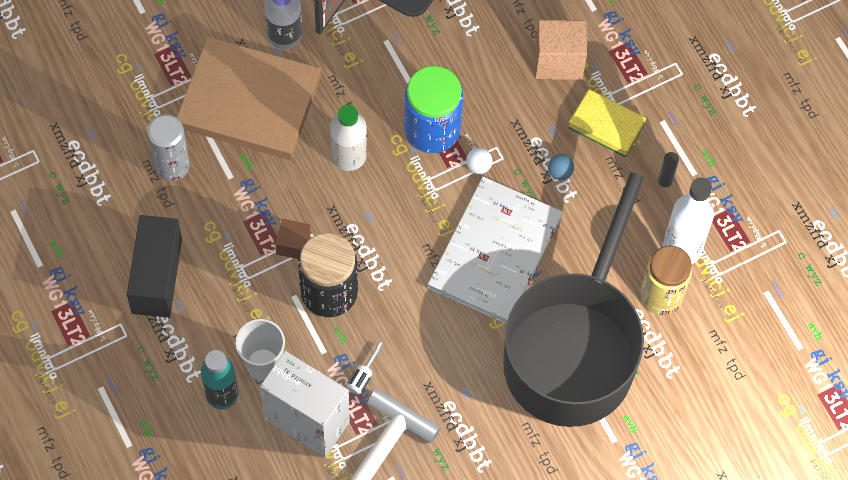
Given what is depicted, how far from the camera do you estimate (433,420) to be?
3565 mm

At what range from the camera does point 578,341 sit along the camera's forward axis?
11.849 ft

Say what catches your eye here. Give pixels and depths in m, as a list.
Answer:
- box (561, 49): 3.697 m
- pot (576, 338): 3.613 m

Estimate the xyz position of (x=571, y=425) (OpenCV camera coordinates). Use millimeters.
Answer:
(216, 271, 3559)

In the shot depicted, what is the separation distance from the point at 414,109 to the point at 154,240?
43.0 cm

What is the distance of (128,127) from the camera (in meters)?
3.733

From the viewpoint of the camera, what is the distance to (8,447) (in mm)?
3538

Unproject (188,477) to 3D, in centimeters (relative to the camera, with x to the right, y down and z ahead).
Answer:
(-34.1, 34.4, 352.6)

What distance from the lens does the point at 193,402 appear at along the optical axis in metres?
3.569

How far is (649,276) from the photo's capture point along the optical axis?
139.23 inches

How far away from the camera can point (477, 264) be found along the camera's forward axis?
364.0cm

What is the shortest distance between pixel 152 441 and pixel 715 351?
0.841 m

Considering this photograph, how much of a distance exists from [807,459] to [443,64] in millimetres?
828

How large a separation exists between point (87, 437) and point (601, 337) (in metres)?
0.771

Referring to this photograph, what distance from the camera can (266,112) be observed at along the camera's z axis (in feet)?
12.195
